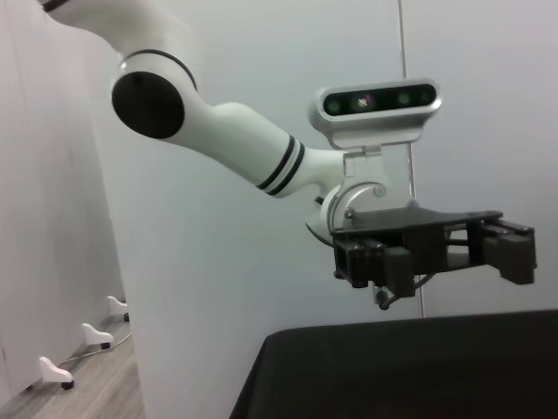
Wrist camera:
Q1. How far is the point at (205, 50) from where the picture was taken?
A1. 70.1 centimeters

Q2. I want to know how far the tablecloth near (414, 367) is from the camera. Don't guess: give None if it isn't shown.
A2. 61.1 centimeters

